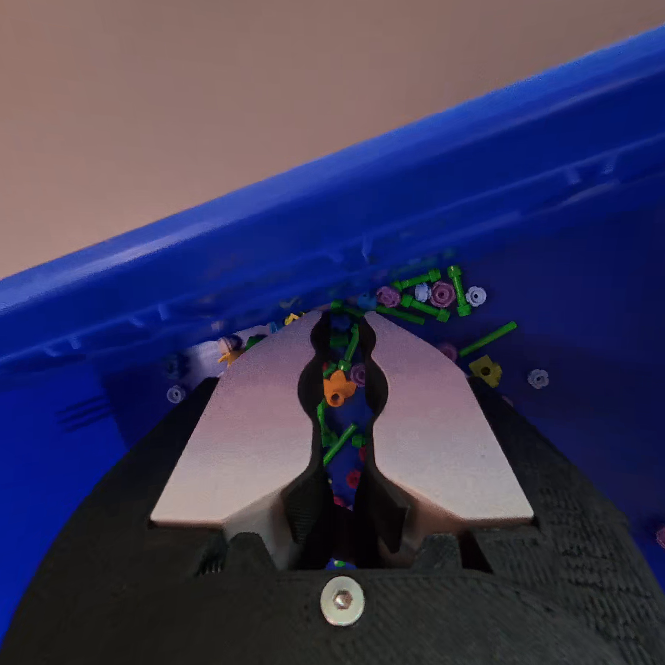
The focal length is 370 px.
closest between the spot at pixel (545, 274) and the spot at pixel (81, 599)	spot at pixel (81, 599)
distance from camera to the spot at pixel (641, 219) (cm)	13.2
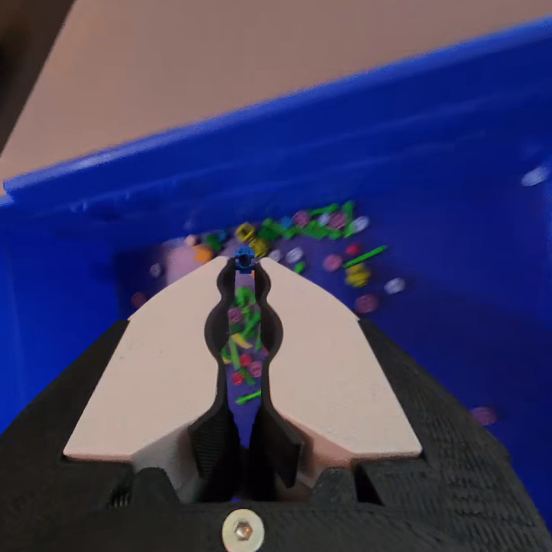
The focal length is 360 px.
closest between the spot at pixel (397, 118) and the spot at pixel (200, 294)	spot at pixel (200, 294)
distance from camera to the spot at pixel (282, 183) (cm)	17.2
